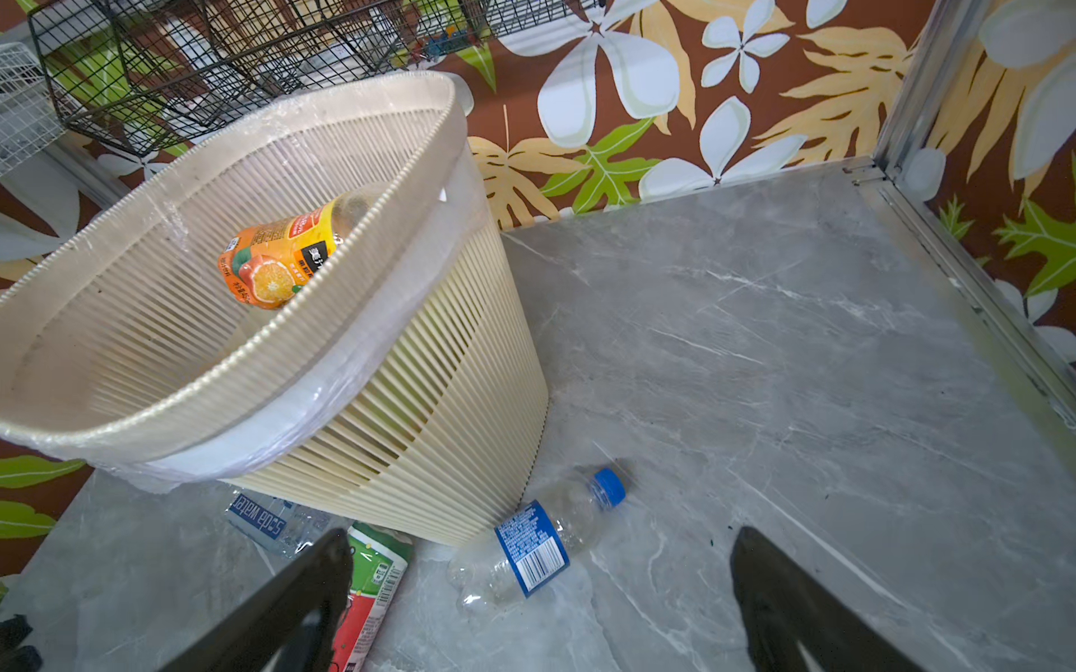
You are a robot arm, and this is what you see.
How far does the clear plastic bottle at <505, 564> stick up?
66 mm
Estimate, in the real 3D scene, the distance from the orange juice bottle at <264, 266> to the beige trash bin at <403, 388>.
177 mm
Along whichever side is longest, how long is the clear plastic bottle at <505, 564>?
153 mm
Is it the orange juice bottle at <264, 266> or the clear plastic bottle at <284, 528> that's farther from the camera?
the clear plastic bottle
